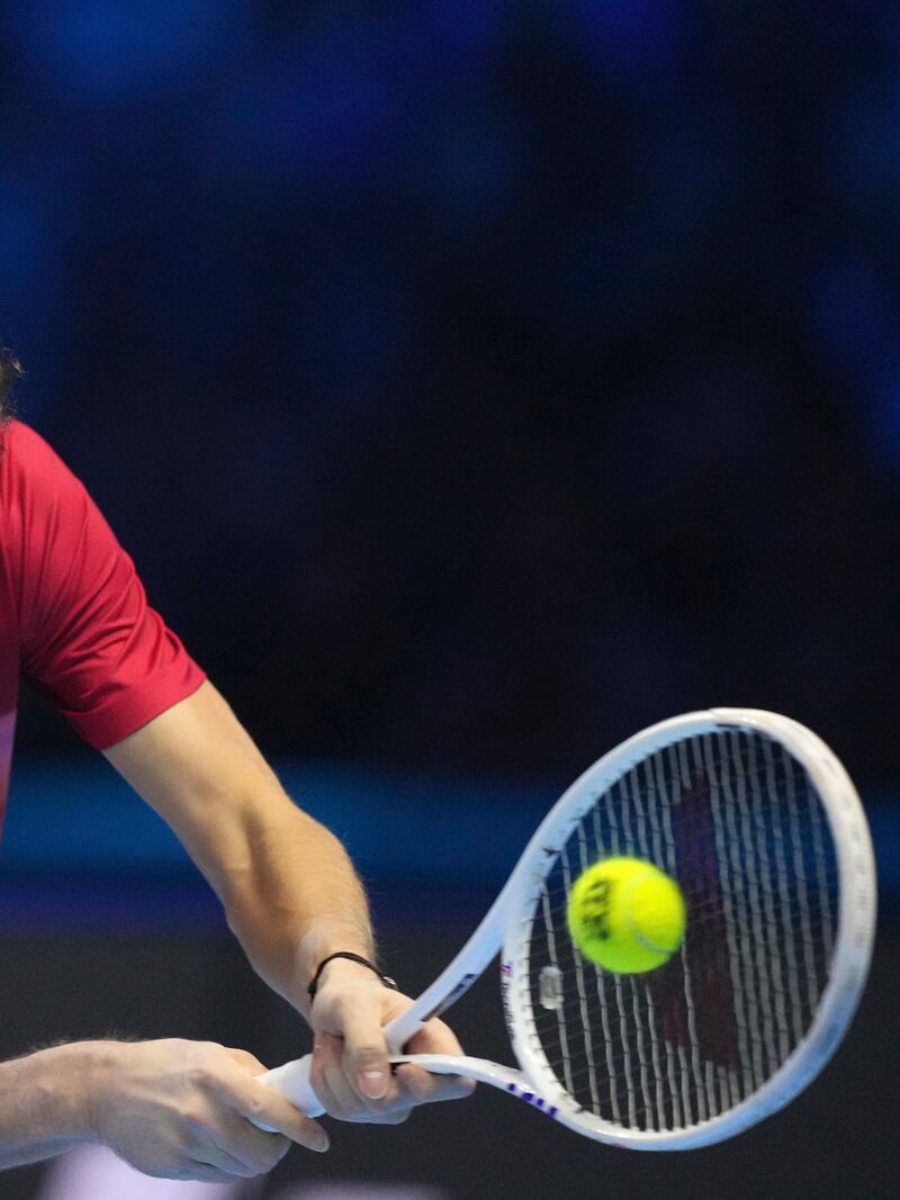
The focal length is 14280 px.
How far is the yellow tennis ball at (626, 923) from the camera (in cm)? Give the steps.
Opposite edges: (566, 915), (686, 915)
Real span: about 7.2 cm
Apparent span = 686 - 566 = 120 px
Depth = focal length * real span / apparent span = 14280 * 7.2 / 120 = 856.8 cm
